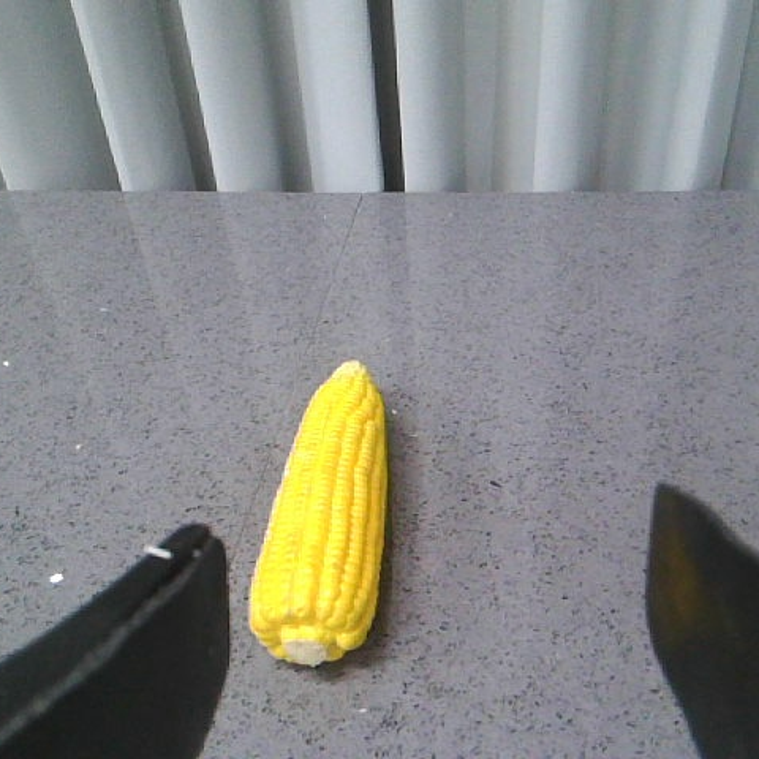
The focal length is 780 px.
Compute the x-y correction (tool frame, no approach) needed to point the gripper at the corn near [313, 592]. (Unit: millimetres) A rough figure will do. Format: JSON Positive means right and up. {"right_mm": -47, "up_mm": -117}
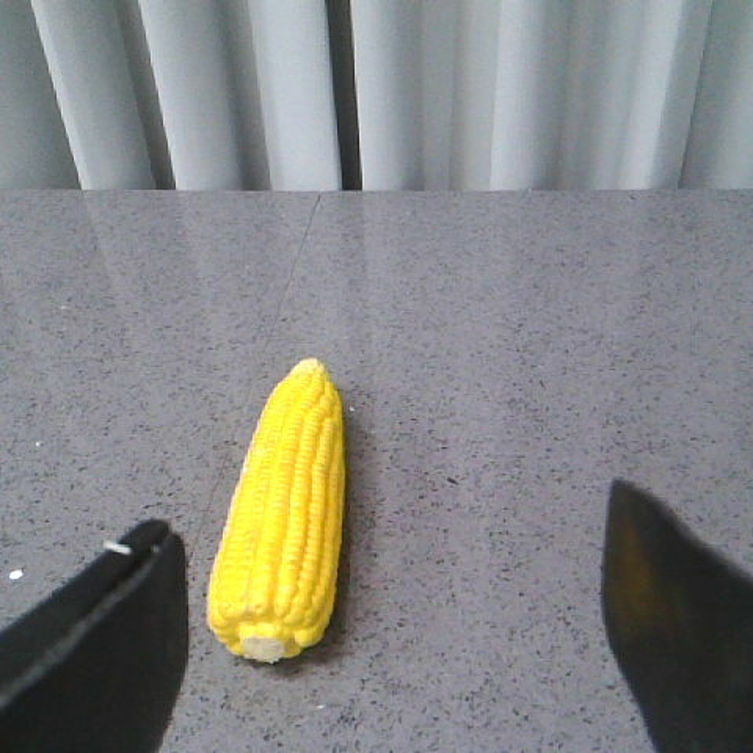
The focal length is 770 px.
Compute the x-y correction (tool frame, no approach) needed to point the gripper at the corn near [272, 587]. (Unit: millimetres) A rough figure will do. Format: JSON Positive means right and up. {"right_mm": -47, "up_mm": -117}
